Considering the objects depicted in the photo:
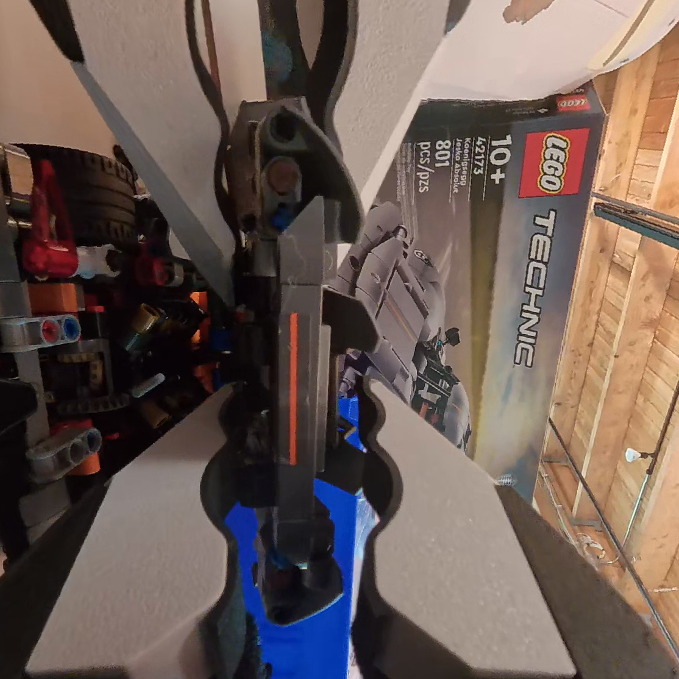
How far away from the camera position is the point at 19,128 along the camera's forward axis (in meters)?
0.172

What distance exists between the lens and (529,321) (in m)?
0.416

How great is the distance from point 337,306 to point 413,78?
0.155 feet

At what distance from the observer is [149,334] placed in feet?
0.531

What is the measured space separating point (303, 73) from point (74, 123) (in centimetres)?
38.5

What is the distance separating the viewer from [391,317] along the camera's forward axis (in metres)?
0.424

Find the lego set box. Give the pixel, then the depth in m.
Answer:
[510, 259], 0.404 m

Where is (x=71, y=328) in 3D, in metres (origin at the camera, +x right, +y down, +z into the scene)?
(-0.074, -0.002, 0.131)

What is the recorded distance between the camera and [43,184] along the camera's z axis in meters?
0.115

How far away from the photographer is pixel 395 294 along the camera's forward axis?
0.419 m

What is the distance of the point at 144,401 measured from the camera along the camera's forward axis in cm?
16.2

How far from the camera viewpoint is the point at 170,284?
0.562 feet

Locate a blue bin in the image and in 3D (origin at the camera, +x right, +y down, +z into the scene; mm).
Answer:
[301,671], at (-20, 168, 219)

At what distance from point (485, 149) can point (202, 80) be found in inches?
12.52

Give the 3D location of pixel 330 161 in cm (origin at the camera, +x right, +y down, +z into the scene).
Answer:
(-0.3, -3.2, 10.1)

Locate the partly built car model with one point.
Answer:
[47,322]
